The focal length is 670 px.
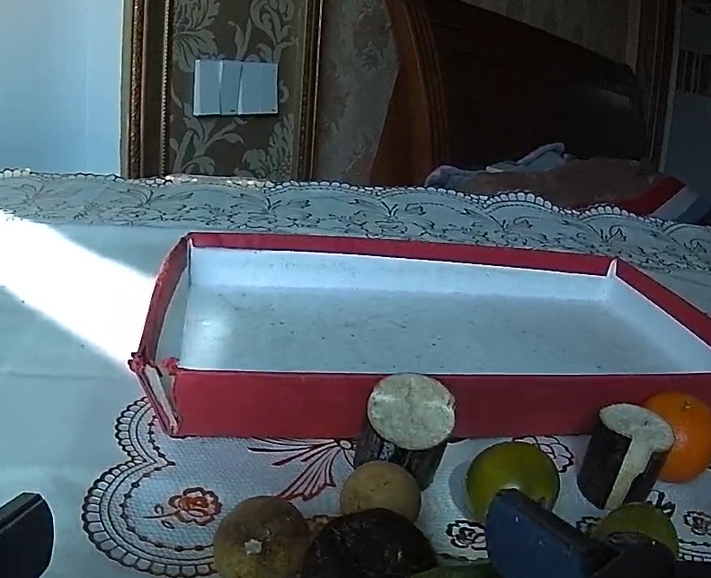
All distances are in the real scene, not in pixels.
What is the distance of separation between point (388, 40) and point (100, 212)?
0.993 meters

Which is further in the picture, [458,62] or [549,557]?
[458,62]

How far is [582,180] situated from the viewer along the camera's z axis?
1.596 m

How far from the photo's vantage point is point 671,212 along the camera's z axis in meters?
1.759

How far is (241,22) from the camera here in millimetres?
1021

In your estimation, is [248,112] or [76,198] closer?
[76,198]

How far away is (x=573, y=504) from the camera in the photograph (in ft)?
0.811

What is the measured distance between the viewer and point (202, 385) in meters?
0.242

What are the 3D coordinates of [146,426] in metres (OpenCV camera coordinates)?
(-0.085, 0.056, 0.262)

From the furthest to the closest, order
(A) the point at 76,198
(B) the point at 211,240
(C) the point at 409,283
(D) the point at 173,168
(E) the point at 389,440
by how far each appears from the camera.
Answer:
(D) the point at 173,168 → (A) the point at 76,198 → (C) the point at 409,283 → (B) the point at 211,240 → (E) the point at 389,440

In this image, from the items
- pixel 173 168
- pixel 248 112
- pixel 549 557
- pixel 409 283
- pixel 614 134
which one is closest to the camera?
pixel 549 557

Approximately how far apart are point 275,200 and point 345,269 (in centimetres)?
26.7

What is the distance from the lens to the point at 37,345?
1.038 ft

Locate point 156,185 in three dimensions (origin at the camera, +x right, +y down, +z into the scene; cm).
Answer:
(-21.2, -11.4, 70.2)

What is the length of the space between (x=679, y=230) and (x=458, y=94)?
75.8cm

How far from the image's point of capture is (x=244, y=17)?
40.26 inches

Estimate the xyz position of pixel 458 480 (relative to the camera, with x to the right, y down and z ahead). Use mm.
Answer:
(42, 75, 257)

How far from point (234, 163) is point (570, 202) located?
0.724 m

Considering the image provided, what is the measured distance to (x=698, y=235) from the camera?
31.39 inches

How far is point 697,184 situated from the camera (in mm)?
3404

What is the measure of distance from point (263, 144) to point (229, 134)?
7.9cm

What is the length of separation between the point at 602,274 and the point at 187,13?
0.747 meters

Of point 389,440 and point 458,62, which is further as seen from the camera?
point 458,62
